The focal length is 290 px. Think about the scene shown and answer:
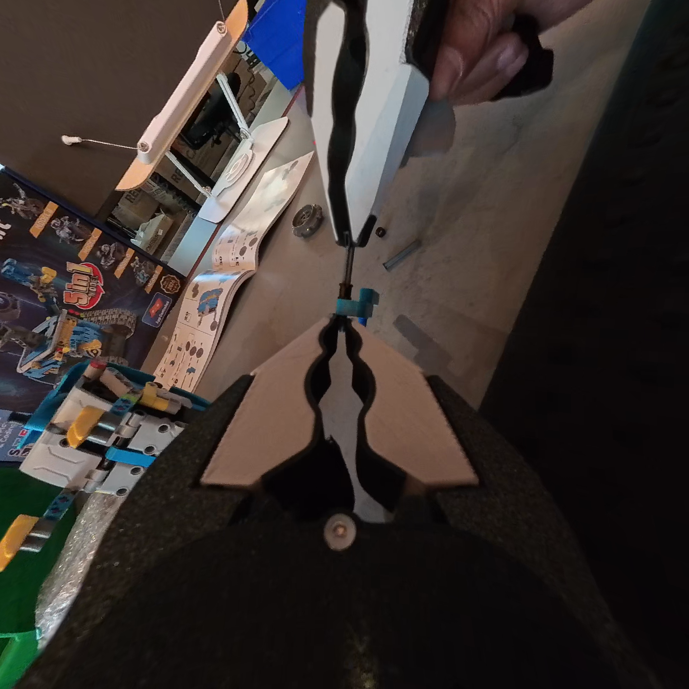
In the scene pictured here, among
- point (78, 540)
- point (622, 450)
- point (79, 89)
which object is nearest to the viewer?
point (622, 450)

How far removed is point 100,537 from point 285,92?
2.496 ft

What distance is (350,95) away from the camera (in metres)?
0.13

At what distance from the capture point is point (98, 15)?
356 millimetres

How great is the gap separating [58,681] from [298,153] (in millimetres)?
505

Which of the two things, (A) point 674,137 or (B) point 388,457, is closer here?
(B) point 388,457

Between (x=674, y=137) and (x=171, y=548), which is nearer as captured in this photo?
(x=171, y=548)

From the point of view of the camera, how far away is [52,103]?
361 mm

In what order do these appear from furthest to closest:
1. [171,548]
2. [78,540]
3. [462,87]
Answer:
1. [78,540]
2. [462,87]
3. [171,548]

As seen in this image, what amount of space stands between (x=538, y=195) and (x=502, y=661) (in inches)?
8.27

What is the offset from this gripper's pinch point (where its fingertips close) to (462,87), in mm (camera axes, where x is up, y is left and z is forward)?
(128, -65, 8)

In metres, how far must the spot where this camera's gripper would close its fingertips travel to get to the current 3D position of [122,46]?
0.51

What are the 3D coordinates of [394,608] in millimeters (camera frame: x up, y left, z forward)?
(-39, -7, 43)

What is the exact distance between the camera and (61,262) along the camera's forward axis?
1.214 feet

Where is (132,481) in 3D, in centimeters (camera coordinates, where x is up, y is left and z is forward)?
(-8.8, 13.6, 18.6)

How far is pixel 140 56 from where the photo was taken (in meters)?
0.38

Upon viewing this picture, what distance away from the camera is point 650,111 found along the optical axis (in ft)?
0.44

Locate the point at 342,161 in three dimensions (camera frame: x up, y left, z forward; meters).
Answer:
(0.087, 0.001, 0.138)

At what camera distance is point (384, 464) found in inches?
2.67

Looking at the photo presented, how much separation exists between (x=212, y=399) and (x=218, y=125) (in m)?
2.72

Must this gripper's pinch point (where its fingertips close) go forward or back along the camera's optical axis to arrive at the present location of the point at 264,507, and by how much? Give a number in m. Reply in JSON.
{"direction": "back", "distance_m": 0.095}

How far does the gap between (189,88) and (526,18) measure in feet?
1.39

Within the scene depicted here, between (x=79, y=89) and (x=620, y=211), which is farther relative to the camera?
(x=79, y=89)

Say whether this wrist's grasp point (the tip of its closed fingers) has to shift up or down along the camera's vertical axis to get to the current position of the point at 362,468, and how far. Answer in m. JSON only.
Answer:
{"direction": "down", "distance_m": 0.047}

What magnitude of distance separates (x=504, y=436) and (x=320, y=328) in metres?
0.09

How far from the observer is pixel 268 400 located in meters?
0.08

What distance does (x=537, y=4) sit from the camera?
0.463 ft
